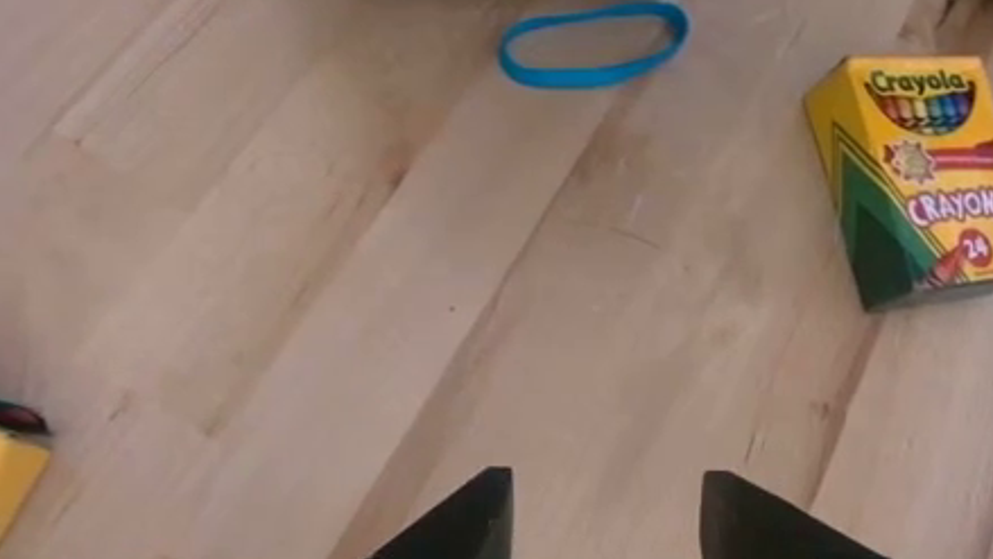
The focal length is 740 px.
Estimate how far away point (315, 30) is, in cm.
25.0
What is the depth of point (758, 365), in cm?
27.3
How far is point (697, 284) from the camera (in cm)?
27.3
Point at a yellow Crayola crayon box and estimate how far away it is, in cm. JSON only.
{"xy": [935, 216], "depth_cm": 27.9}
